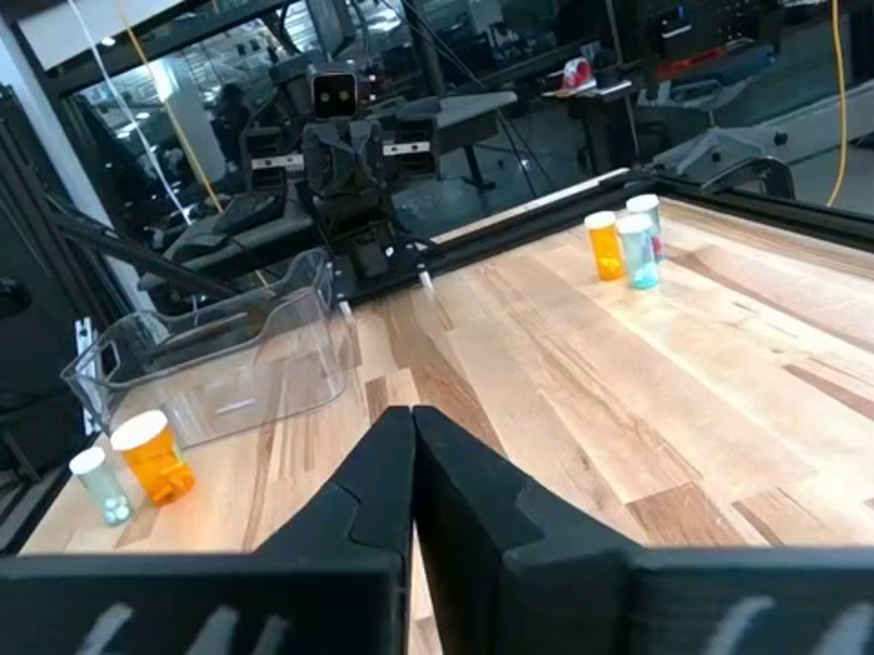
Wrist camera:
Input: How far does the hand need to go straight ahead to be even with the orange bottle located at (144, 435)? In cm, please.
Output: 29.9
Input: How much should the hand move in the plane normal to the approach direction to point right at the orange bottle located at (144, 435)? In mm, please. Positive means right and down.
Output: [-179, 183]
